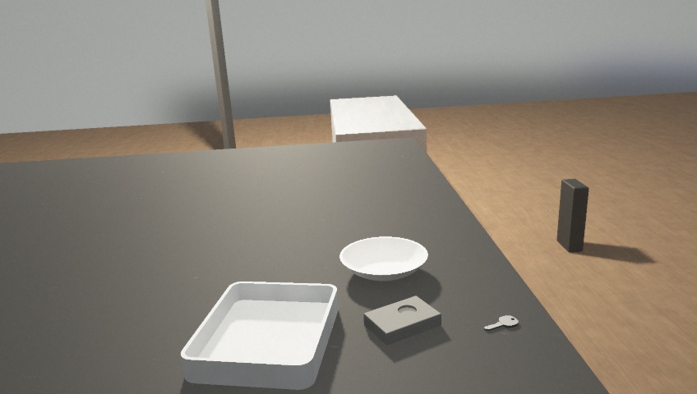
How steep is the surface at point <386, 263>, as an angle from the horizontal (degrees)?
0
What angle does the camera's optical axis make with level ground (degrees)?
19
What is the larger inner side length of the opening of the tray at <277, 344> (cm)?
14.0
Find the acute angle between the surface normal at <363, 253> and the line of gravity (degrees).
39
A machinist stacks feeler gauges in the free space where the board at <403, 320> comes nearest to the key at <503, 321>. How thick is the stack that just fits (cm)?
4.3
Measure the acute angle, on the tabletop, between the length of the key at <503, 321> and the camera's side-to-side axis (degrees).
23
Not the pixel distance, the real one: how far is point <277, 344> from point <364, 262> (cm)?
19.7
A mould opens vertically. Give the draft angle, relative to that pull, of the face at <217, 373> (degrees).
0
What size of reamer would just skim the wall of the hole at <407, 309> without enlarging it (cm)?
2.0
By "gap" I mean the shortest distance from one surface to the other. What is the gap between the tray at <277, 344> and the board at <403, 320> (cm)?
3.2
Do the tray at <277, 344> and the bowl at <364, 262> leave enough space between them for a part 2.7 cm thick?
Yes.
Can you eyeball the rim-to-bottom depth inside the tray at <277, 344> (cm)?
2.2
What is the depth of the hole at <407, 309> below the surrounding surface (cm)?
0.3
